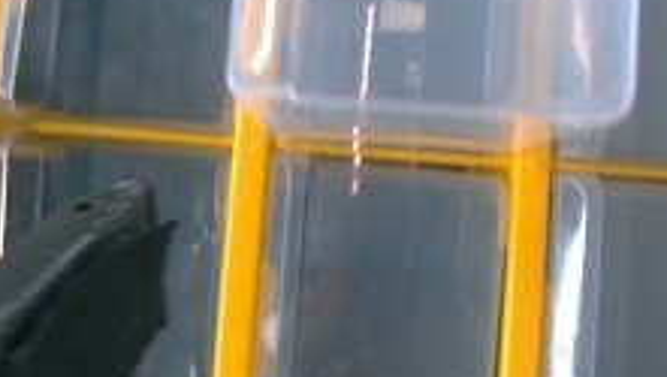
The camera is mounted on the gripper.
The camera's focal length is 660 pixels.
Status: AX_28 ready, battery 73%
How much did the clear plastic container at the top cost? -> Can't tell from the photo.
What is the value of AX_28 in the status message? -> The status message gives AX_28 as ready.
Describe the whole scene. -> Yellow bars divide the view into sections, with clear plastic and a dull grey-blue background behind them. A translucent container with rounded corners sticks out at the top, and a broken reddish line of light runs down through it. A black, angular piece, likely part of the gripper, is at the lower left, and the image is somewhat blurry.
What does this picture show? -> A yellow frame holds see-through plastic containers, with a dark gripper part reaching in from the left.
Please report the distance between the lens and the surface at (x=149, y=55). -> 23.8 cm.
